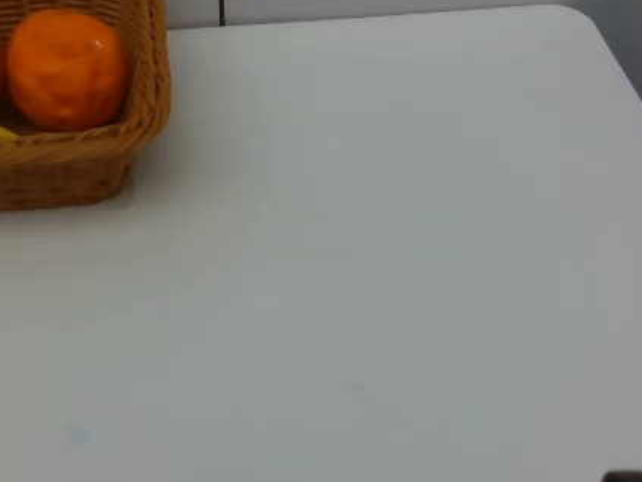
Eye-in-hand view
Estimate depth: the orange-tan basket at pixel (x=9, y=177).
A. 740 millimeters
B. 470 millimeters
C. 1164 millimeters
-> B
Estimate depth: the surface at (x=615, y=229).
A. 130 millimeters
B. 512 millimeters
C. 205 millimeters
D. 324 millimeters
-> B
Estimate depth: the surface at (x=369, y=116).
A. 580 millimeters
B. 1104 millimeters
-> A
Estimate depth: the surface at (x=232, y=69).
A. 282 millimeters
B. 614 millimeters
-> B
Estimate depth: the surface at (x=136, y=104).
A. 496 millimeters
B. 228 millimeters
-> A
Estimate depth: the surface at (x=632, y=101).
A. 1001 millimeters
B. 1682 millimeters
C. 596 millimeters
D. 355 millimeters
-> C
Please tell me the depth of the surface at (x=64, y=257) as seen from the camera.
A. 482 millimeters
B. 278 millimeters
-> A
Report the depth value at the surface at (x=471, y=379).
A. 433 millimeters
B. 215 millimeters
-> A
